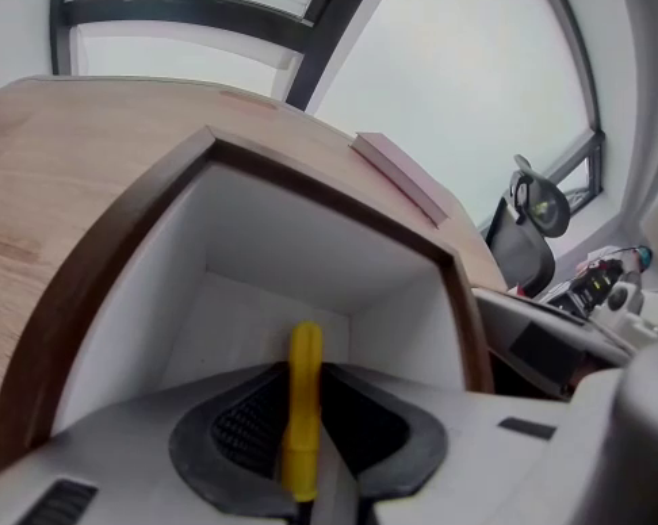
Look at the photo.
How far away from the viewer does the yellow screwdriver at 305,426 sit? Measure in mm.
95 millimeters
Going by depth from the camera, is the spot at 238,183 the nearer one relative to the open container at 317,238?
yes
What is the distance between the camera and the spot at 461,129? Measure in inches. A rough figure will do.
31 inches
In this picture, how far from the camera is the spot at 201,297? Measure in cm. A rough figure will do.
11 centimeters
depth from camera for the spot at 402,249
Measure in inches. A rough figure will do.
3 inches
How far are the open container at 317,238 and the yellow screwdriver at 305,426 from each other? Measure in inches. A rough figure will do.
4 inches
